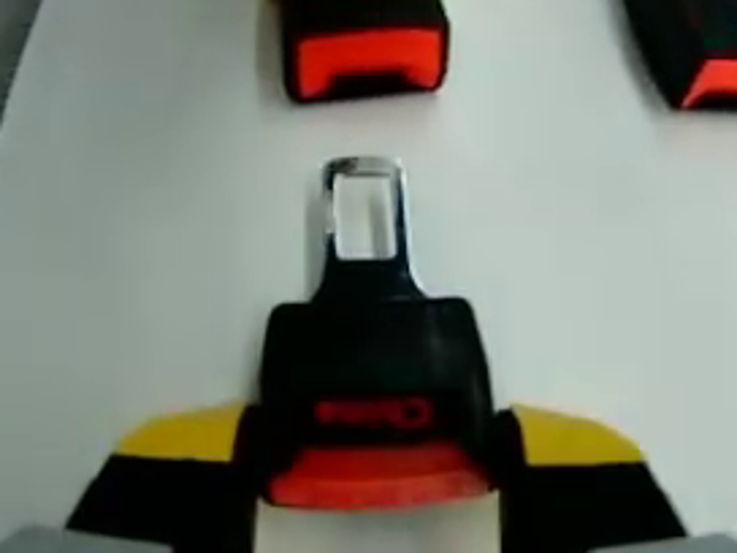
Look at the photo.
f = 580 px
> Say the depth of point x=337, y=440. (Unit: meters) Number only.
0.115
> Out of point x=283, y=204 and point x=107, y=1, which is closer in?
point x=283, y=204
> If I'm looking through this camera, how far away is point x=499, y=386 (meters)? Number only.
0.141
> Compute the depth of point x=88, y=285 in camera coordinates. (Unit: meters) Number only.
0.147
